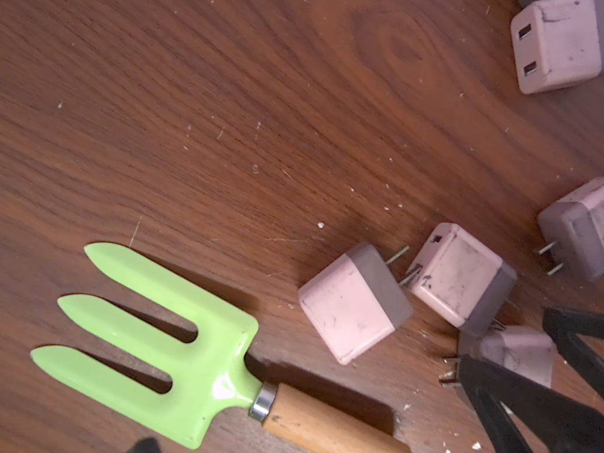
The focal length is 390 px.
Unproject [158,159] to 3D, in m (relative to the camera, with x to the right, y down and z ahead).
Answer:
(-0.069, -0.031, 0.204)

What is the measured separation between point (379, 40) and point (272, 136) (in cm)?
7.6

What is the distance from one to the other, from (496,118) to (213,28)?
0.161 metres

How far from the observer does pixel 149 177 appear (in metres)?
0.205

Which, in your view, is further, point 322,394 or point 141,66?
point 322,394

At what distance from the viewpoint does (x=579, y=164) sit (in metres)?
0.222

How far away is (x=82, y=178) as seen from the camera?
0.665 ft

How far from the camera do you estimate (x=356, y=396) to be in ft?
0.732

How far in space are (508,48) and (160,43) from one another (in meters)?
0.188

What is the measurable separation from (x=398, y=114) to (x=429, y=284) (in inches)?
3.46

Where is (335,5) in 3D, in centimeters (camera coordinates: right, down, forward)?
(1.9, -10.9, 20.5)

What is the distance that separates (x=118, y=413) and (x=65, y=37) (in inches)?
6.76

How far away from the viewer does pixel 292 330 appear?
21.6cm

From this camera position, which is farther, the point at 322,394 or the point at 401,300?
the point at 322,394

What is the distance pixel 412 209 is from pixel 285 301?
0.085 metres

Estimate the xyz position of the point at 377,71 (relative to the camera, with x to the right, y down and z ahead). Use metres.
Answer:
(0.042, -0.079, 0.209)

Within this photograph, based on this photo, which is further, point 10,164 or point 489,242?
point 489,242

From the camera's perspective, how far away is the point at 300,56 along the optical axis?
0.206 meters

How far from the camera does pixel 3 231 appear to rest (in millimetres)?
202

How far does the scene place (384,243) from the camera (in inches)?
8.54

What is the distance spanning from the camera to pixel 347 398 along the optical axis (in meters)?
0.223
